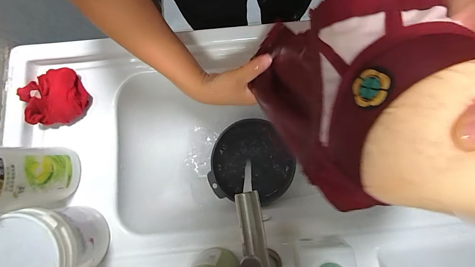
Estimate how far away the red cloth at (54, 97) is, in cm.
43.5
